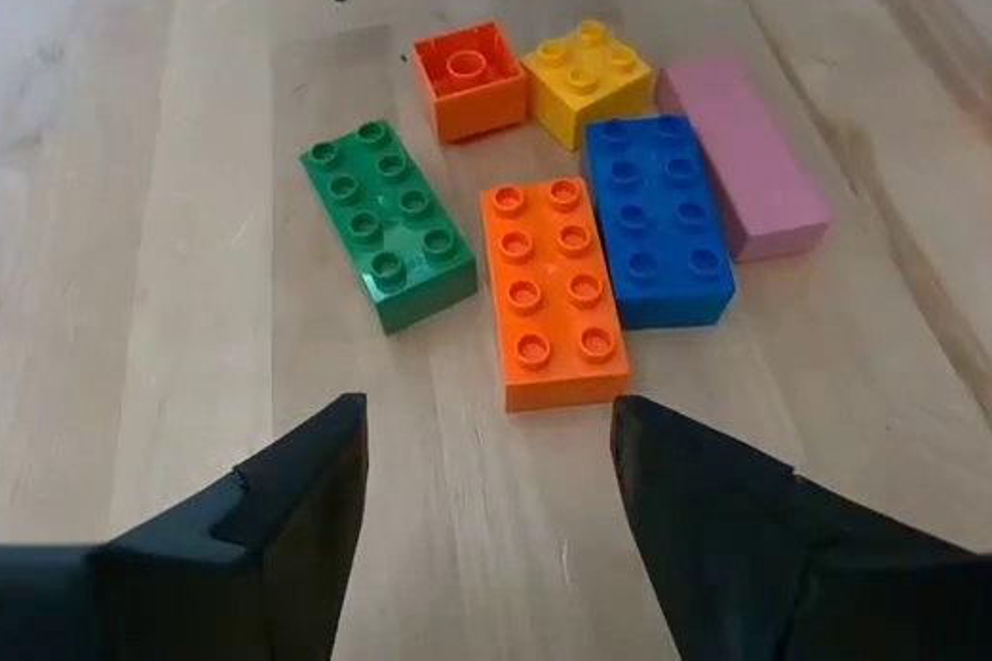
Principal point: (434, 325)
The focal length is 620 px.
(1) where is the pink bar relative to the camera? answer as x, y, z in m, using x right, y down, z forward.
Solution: (0.099, -0.034, 0.177)
